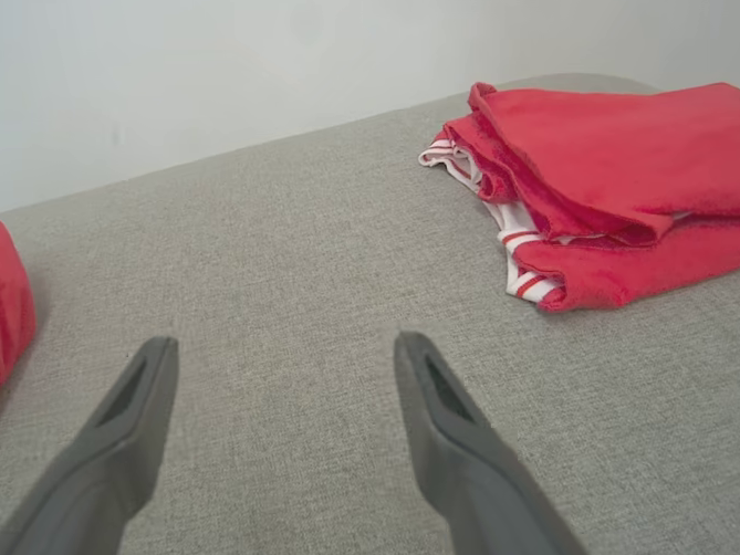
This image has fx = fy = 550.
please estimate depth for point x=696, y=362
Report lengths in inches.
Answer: 8.0 inches.
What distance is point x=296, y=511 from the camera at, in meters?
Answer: 0.172 meters.
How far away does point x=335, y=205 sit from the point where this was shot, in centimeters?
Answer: 32.5 centimeters.
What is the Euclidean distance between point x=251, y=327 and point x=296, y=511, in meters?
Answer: 0.094 meters.
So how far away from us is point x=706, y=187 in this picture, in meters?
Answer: 0.243 meters.
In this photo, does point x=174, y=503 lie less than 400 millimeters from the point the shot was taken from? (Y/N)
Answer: Y.
